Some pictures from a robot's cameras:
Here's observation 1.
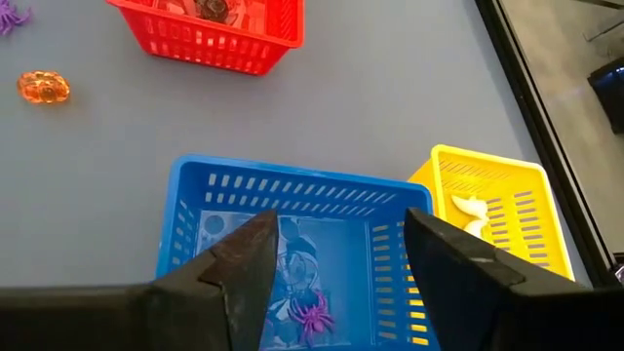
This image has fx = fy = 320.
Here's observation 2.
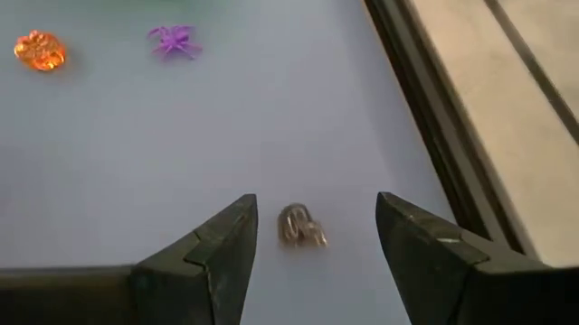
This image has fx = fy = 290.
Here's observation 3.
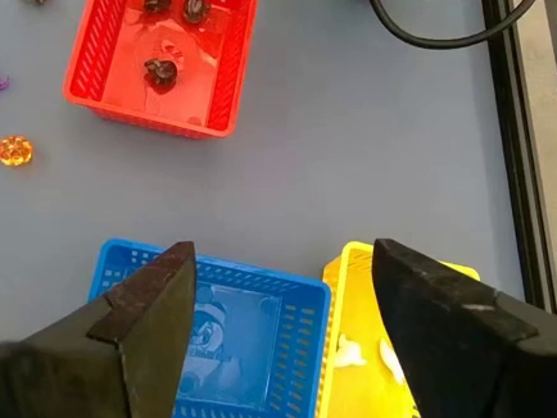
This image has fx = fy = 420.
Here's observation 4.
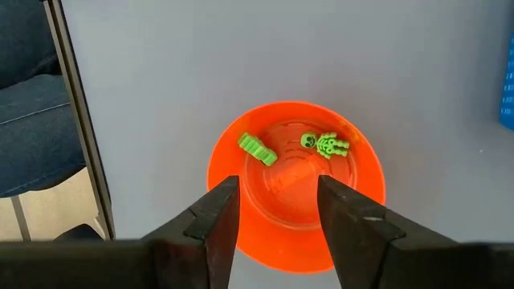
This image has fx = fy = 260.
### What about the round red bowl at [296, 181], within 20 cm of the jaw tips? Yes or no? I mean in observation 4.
yes

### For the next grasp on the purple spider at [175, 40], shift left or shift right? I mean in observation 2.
left

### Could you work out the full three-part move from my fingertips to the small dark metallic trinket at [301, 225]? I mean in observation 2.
left: 0.3 cm, then down: 3.0 cm, then forward: 3.7 cm

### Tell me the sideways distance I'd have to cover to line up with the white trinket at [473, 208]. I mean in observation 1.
right: 13.0 cm

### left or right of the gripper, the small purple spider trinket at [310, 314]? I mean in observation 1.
left

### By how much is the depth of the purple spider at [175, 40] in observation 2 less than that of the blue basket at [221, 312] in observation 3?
12.0 cm

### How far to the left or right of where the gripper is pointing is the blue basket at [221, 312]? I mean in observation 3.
left: 2.7 cm

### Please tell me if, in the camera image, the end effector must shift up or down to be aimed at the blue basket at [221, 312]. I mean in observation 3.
down

